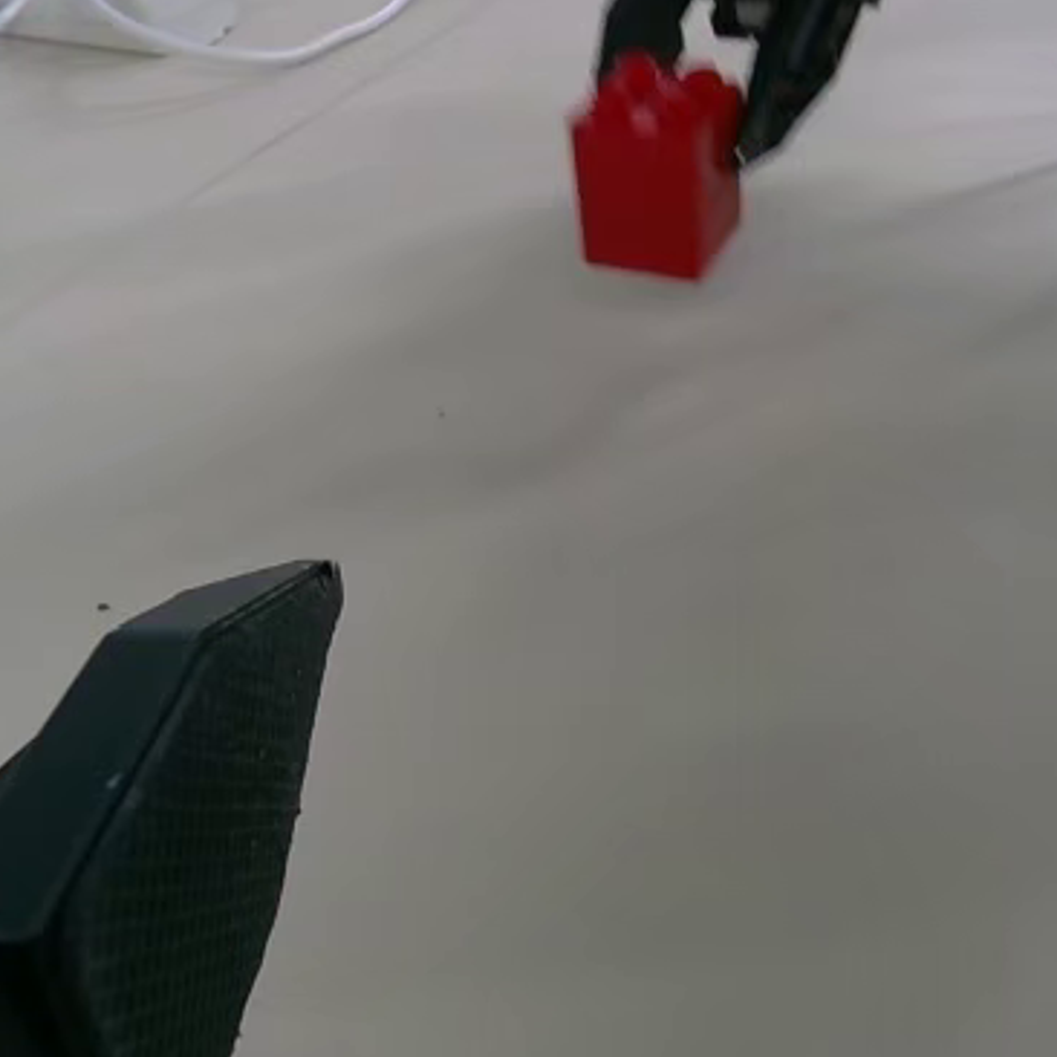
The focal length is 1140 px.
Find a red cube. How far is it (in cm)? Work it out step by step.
Location: (657, 163)
Edge pixels: (655, 64), (655, 275)
Size in the image = 275 - 64 = 211 px
True size ~ 6.1 cm
Distance = focal length * true size / size in the image = 1140 * 6.1 / 211 = 33.0 cm
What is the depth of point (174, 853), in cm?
6.7
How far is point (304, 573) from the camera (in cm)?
9.4
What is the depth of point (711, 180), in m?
0.338
